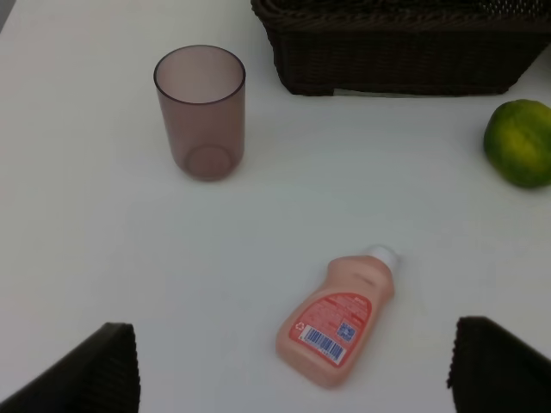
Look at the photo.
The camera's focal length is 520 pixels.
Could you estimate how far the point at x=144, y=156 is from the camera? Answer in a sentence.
The z-distance from the camera to the point at x=144, y=156 is 0.477 m.
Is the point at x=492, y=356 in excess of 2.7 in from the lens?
yes
